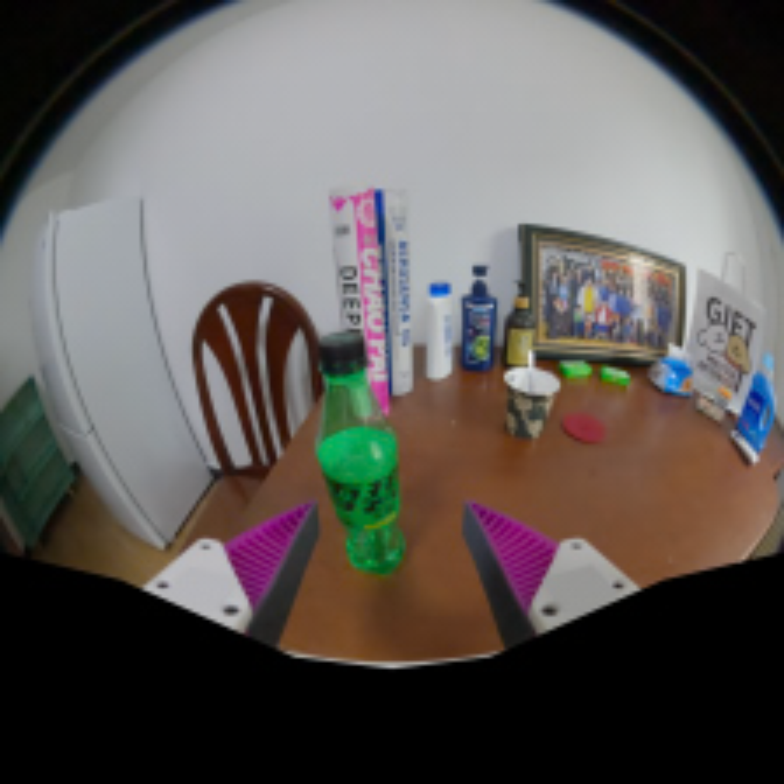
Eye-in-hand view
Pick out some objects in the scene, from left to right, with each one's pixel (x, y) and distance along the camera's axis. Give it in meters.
- brown wooden chair: [243, 320]; 0.756 m
- pink and white box: [355, 222]; 0.387 m
- green plastic bottle: [358, 449]; 0.202 m
- white bottle: [439, 299]; 0.591 m
- blue bottle: [481, 306]; 0.619 m
- patterned paper cup: [530, 390]; 0.492 m
- small green object: [572, 369]; 0.647 m
- red round coaster: [586, 428]; 0.473 m
- framed group photo: [593, 295]; 0.664 m

